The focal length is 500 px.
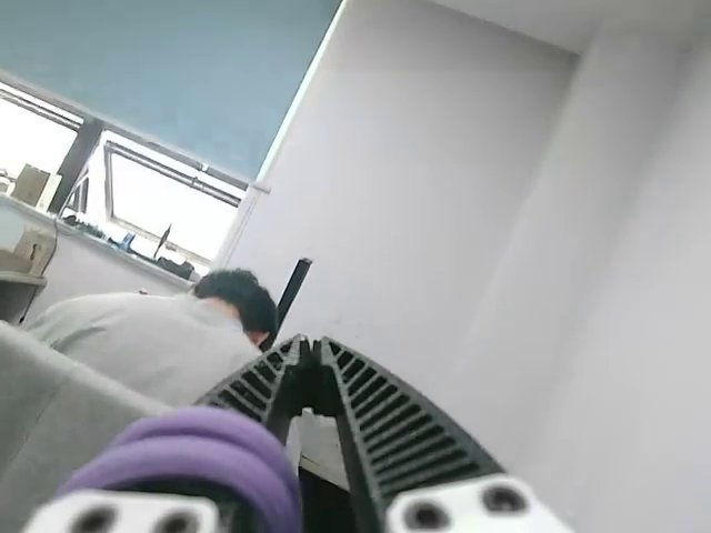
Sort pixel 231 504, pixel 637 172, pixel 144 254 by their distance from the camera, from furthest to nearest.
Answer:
pixel 144 254 → pixel 637 172 → pixel 231 504

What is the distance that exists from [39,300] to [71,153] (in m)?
0.702

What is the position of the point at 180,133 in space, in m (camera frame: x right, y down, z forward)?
(-0.760, -0.579, 2.280)

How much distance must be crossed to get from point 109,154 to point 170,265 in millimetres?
626

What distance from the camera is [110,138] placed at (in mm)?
2410

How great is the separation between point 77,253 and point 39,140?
24.37 inches

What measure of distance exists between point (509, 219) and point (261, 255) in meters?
1.037

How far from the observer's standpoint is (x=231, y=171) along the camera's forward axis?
7.295 feet

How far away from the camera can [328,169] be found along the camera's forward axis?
217.0cm

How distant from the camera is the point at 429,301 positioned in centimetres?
201.3

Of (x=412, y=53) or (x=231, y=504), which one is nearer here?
(x=231, y=504)

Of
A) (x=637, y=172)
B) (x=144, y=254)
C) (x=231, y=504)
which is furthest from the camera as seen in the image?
(x=144, y=254)

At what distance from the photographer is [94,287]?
2273mm

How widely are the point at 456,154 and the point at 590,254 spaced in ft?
2.334

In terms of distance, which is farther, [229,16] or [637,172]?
[229,16]

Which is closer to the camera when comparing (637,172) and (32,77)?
(637,172)

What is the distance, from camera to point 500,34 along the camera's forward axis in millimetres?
2205

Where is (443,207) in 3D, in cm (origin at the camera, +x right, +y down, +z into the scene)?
(39.5, -22.6, 208.2)

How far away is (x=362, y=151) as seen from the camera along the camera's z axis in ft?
7.116

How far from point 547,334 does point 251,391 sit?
1686 millimetres

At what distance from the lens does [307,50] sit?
7.537 ft

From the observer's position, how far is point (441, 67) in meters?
2.202

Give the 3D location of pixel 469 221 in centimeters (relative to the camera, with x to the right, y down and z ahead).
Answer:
(49.5, -16.4, 205.8)
